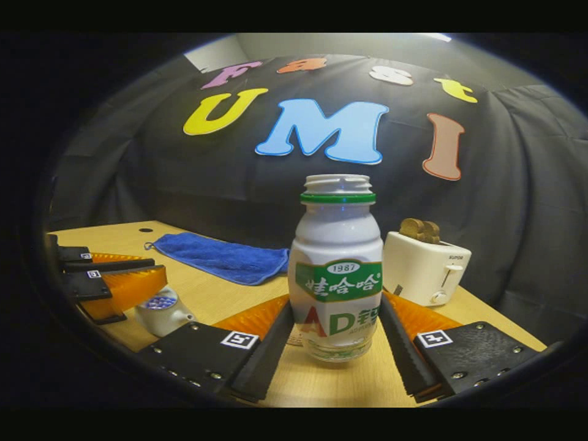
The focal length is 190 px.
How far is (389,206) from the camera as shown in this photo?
467 millimetres

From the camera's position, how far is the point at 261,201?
538mm

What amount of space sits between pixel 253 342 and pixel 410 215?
1.747ft

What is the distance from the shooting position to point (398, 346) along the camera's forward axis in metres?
0.064

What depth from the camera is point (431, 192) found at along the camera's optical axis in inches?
16.81

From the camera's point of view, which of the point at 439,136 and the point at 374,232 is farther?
the point at 439,136

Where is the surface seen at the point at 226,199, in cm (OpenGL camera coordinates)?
(-22.0, 7.7, -56.3)

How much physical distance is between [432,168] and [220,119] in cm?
73.3

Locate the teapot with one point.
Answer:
(162, 312)

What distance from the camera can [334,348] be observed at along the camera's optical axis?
10.0 centimetres

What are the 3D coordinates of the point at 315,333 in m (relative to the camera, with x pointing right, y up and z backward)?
(0.011, -0.086, -0.102)

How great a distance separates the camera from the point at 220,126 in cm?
52.6

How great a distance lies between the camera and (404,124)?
0.408 meters

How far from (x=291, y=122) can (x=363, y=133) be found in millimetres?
212

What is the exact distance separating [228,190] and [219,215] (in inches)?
3.98

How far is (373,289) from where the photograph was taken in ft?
0.309

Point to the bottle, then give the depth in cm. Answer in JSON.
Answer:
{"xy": [335, 245], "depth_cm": 9.1}

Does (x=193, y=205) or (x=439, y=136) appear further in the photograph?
(x=193, y=205)
